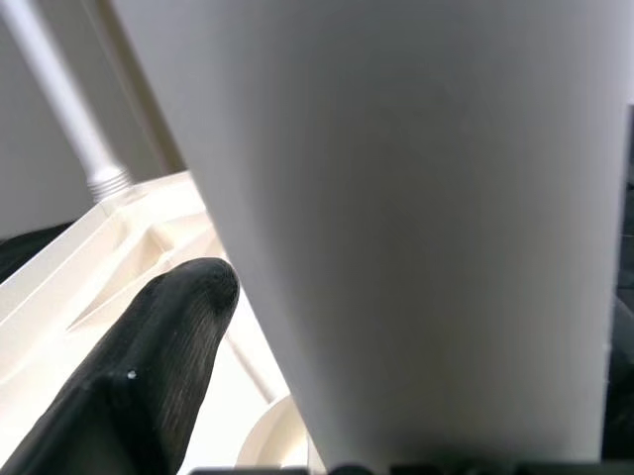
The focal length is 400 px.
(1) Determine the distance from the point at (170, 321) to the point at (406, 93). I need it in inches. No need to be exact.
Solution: ~2 in
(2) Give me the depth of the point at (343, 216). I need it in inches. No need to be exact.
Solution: ~2 in
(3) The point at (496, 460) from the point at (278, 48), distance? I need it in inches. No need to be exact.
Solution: ~3 in
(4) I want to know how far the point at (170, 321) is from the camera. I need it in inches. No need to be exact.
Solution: ~3 in
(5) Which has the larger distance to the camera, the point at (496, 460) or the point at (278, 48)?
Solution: the point at (496, 460)
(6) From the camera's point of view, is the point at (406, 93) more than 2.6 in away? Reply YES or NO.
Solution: NO
